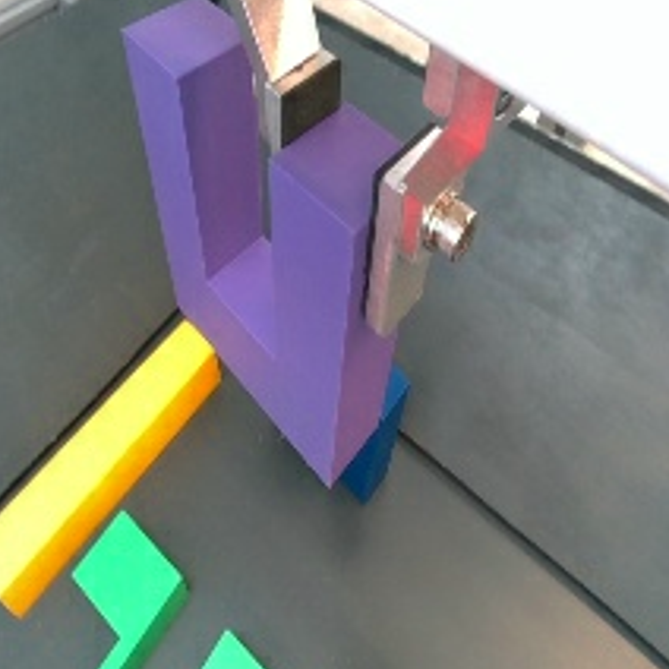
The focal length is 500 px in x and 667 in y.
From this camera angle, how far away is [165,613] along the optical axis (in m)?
0.323

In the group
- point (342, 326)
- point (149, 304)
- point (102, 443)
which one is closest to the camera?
point (342, 326)

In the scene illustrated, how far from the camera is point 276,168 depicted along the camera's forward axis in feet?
0.449

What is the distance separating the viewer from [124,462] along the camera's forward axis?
0.361m

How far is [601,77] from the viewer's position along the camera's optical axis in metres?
0.067

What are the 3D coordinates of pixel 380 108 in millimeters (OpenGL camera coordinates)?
(31, 116, -343)

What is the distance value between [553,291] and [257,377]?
19.7 centimetres

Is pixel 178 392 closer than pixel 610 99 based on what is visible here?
No

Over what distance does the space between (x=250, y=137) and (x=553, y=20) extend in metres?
0.139

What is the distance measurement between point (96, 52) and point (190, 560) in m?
0.315

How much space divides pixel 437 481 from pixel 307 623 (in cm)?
13.5

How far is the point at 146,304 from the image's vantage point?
1.450 ft

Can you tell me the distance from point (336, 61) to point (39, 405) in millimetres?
351

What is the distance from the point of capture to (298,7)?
135mm

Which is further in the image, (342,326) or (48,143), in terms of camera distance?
(48,143)

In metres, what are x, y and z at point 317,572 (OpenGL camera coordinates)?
(-0.013, -0.133, -0.362)

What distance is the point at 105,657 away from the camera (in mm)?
323

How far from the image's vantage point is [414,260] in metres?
0.127

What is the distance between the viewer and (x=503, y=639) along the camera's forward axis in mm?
351

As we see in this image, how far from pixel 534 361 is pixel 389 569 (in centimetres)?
15.4

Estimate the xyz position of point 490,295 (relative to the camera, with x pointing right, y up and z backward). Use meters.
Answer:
(0.105, 0.020, -0.338)

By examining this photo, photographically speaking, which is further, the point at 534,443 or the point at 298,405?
the point at 534,443

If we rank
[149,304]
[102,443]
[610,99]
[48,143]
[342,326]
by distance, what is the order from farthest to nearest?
[149,304]
[48,143]
[102,443]
[342,326]
[610,99]
